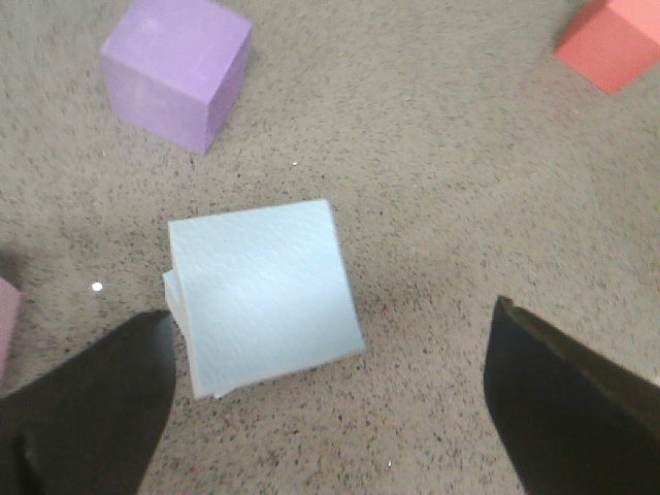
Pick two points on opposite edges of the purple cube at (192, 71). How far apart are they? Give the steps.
Actual size: about 8.0 cm
Opposite edges: (111, 33), (238, 93)
Size in pixels = sqrt((238 - 111)^2 + (93 - 33)^2) = 140 px
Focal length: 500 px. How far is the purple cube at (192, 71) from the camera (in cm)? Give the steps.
Distance from the camera = focal length * actual size / size in pixels = 500 * 8.0 / 140 = 28.6 cm
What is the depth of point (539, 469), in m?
0.088
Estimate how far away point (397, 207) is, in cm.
34.4
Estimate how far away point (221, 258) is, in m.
0.177
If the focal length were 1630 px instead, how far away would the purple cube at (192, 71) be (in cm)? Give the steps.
Distance from the camera = focal length * actual size / size in pixels = 1630 * 8.0 / 140 = 93.1 cm
